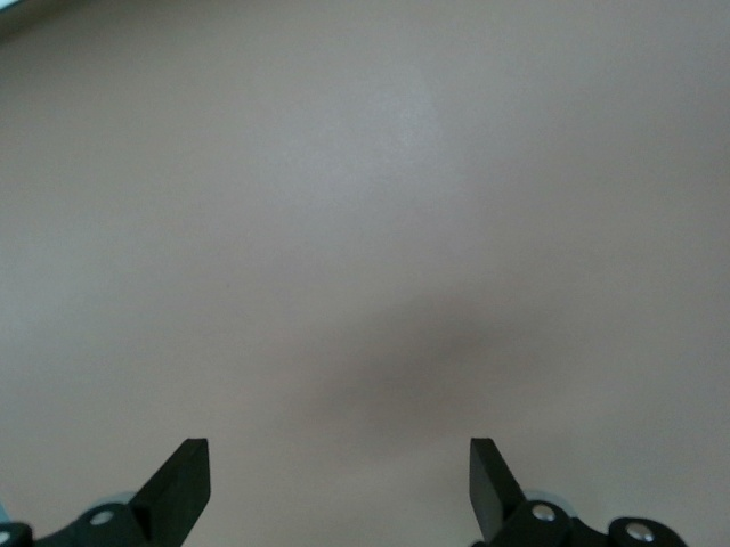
the point at (631, 431) range from camera (millimetres)	560
the point at (676, 399) depth from viewpoint (millimetres)	552
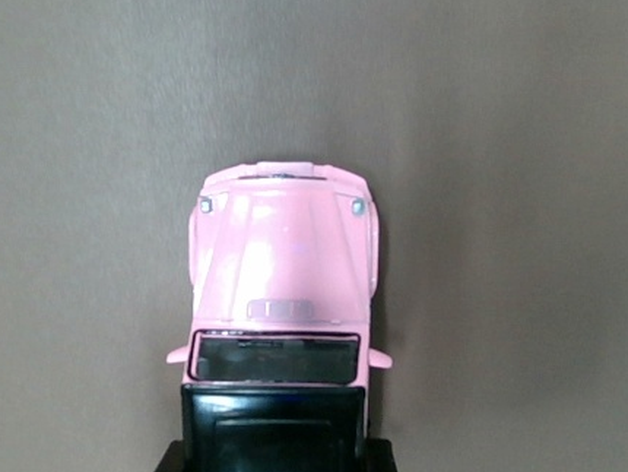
the point at (317, 301) range from camera (millimetres)	134
the point at (295, 119) depth from viewpoint (millimetres)	167
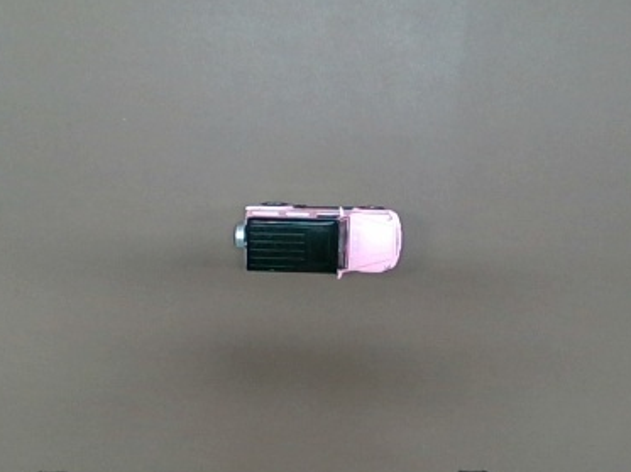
the point at (440, 373) range from camera (millimetres)	573
the point at (515, 449) depth from viewpoint (millimetres)	580
